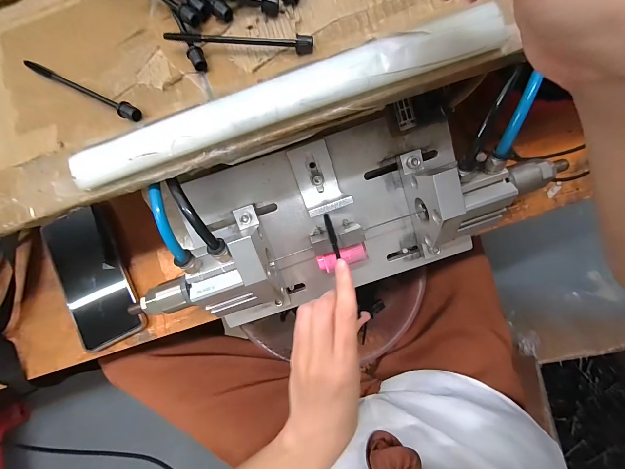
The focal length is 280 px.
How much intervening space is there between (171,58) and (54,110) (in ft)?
0.312

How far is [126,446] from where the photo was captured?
1.181m

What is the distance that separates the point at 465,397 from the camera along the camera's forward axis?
1.183 ft

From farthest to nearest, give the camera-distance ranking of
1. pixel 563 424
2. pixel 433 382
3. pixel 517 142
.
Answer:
pixel 563 424 > pixel 433 382 > pixel 517 142

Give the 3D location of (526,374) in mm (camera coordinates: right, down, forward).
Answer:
(421, 276, 544)

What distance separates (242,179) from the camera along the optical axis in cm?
27.1

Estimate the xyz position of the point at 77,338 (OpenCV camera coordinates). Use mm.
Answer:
(-276, 122, 324)

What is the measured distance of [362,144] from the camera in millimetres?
269

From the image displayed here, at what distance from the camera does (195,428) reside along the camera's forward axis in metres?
0.384

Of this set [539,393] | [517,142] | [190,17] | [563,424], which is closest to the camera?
[190,17]

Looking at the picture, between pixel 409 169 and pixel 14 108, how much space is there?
322 millimetres

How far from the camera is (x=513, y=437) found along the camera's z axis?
12.77 inches

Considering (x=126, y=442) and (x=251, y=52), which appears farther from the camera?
(x=126, y=442)

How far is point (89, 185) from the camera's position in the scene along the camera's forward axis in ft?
0.624

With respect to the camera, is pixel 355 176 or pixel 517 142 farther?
pixel 517 142

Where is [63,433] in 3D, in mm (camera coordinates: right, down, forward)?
(-980, 782, 1089)

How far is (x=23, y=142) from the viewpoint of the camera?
202 millimetres

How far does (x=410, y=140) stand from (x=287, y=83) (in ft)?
0.481

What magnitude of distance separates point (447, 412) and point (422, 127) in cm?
34.1

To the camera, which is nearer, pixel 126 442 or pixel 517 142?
pixel 517 142

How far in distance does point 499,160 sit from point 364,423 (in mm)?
323

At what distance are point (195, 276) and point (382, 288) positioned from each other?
0.426 m

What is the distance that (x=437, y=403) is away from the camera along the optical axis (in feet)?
1.172
